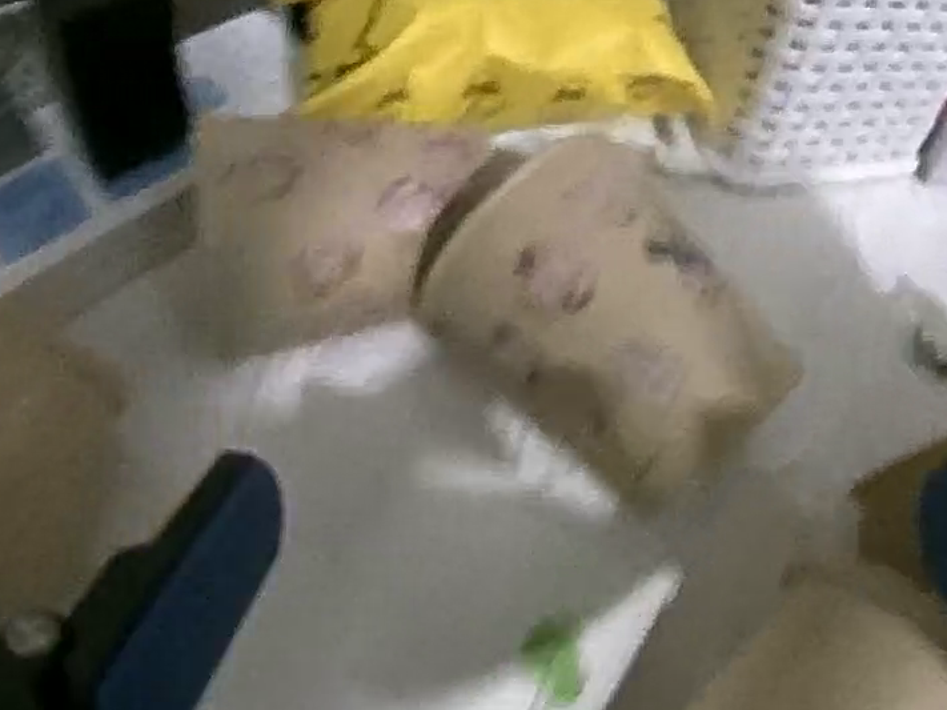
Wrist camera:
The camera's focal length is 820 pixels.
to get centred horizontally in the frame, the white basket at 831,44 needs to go left.
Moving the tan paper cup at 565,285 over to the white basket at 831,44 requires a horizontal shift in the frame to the right.
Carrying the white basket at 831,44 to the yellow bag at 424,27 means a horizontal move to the left in the frame.
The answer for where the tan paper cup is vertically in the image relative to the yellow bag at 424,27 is down.
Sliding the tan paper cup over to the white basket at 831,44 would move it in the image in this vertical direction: up.
